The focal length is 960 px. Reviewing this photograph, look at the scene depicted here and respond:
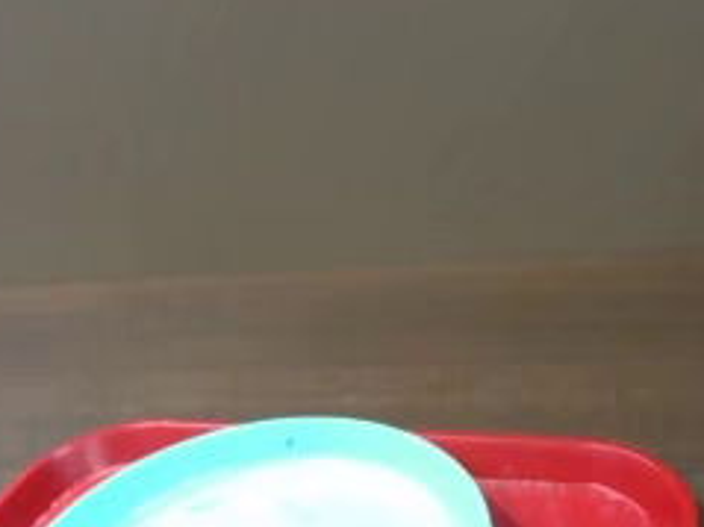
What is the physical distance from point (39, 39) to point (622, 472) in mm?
456

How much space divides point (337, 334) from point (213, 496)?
0.162 metres

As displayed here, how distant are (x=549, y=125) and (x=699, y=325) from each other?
0.507 ft

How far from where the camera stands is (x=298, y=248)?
0.655 meters

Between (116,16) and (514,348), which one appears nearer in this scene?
(514,348)

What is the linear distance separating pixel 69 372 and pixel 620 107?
0.365m

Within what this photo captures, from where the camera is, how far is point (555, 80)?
1.872ft

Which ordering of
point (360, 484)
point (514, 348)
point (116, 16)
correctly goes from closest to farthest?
point (360, 484) → point (514, 348) → point (116, 16)

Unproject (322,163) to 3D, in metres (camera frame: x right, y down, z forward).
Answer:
(-0.017, -0.064, 0.625)

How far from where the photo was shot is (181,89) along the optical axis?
0.625m

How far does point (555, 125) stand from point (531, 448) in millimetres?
242

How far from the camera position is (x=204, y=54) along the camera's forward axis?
24.10 inches

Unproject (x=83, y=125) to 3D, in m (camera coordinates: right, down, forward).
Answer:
(-0.175, -0.090, 0.652)

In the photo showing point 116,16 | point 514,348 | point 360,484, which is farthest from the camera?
point 116,16

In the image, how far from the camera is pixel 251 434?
441 millimetres

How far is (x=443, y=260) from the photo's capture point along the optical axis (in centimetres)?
63.5

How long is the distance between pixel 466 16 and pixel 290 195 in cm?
16.4

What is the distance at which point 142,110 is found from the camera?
0.637 metres

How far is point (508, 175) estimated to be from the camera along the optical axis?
60.1 centimetres

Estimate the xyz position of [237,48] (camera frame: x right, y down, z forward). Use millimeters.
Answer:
(-69, -132, 606)

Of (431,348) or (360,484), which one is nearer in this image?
(360,484)

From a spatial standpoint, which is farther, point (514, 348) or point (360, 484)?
point (514, 348)

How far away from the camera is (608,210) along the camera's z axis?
597 millimetres
